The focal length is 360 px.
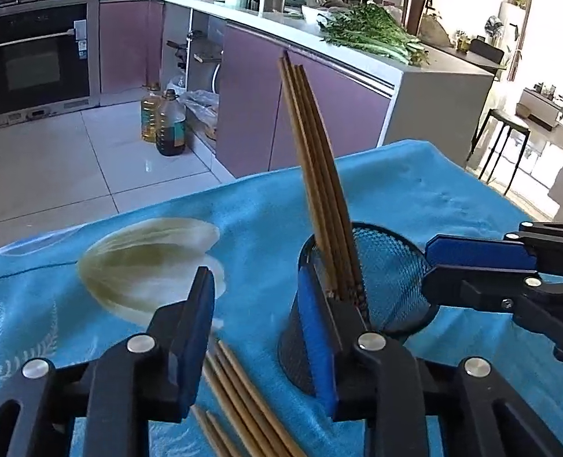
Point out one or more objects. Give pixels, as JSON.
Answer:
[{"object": "black mesh holder", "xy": [390, 269]}]

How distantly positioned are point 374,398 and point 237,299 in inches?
8.49

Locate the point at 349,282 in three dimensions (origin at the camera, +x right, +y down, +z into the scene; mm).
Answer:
(40, 32, 205)

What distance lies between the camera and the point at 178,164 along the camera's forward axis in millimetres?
1719

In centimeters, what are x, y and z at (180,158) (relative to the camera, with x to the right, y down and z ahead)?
(-51.7, -35.4, 176.0)

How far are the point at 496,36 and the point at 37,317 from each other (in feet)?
19.741

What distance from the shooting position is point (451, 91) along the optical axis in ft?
2.754

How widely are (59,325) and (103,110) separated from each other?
2.225m

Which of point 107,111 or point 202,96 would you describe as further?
point 107,111

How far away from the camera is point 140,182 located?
1557 millimetres

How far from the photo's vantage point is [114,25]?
68.95 inches

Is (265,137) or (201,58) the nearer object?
(265,137)

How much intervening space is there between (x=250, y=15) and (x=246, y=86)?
10.52 inches

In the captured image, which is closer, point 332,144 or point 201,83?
point 332,144

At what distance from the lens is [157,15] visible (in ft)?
5.782

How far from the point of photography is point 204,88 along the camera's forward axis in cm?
162.4

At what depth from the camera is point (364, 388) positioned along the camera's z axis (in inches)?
2.90

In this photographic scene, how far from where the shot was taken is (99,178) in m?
1.520
